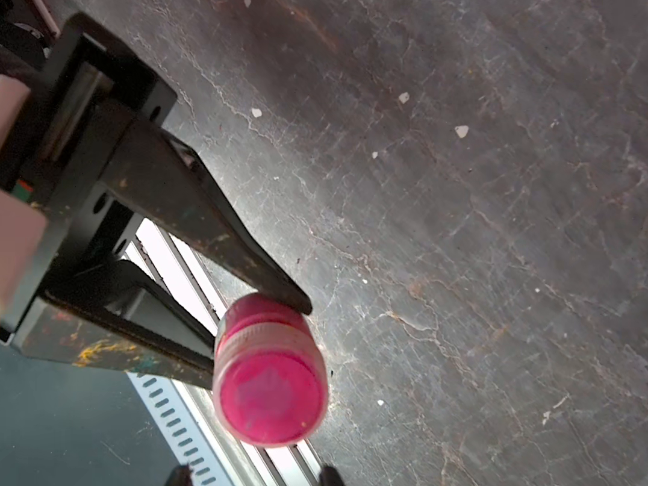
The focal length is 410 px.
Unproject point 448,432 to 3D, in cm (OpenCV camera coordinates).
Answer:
(10.2, 15.0, 35.8)

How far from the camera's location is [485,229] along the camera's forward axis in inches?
13.16

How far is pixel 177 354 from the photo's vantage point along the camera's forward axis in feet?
0.412

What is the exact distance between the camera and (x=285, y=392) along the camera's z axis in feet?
0.367

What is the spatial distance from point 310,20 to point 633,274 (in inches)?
11.56

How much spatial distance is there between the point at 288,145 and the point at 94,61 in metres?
0.236

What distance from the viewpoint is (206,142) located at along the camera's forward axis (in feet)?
1.132

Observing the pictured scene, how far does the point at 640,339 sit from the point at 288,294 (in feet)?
1.028

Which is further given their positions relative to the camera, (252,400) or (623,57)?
(623,57)

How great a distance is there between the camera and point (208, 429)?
0.379 meters

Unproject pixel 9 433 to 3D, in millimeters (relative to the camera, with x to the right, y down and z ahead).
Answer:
(-363, 205, 406)

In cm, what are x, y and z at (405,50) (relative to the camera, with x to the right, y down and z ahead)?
(5.6, -13.3, 32.2)

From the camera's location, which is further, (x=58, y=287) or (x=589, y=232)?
(x=589, y=232)

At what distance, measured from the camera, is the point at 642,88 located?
31.4cm

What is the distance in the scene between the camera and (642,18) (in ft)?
1.012

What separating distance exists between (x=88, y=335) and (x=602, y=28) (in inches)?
14.10

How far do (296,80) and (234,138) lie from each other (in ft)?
0.218

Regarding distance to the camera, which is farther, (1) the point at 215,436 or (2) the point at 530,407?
(1) the point at 215,436

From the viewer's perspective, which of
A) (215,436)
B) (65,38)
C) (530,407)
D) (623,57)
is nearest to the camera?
(65,38)

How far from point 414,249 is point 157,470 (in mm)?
328

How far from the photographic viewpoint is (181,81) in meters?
0.340

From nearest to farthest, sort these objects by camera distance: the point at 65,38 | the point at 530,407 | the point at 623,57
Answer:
the point at 65,38
the point at 623,57
the point at 530,407

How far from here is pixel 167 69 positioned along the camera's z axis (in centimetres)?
34.0
